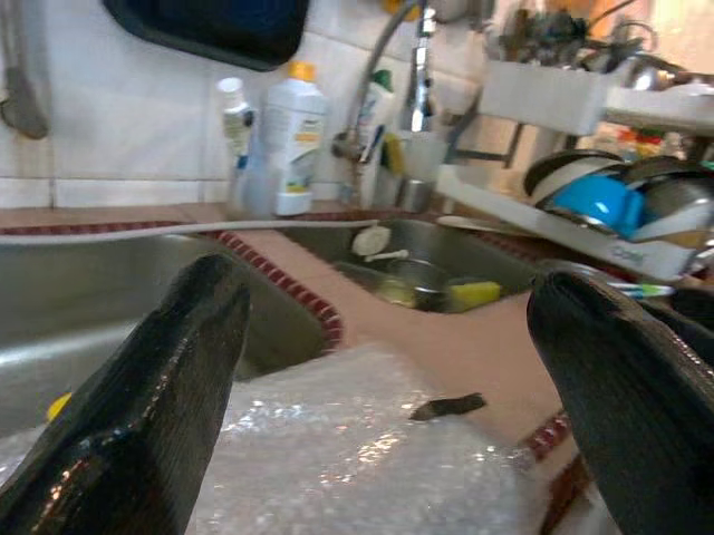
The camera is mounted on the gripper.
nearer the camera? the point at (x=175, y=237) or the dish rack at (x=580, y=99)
The point at (x=175, y=237)
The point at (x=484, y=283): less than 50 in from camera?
Yes
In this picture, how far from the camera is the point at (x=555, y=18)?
708 mm
